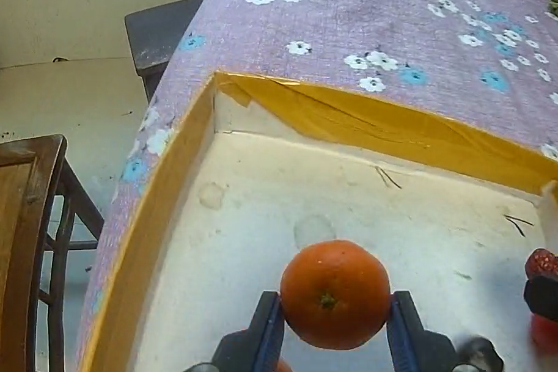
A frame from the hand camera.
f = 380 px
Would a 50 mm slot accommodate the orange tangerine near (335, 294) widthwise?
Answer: yes
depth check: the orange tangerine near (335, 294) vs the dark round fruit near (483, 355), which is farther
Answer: the dark round fruit
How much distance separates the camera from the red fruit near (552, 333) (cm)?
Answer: 16.7 cm
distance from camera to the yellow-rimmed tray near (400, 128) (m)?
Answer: 0.206 m
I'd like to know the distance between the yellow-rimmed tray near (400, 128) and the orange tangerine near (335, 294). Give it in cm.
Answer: 12.7 cm
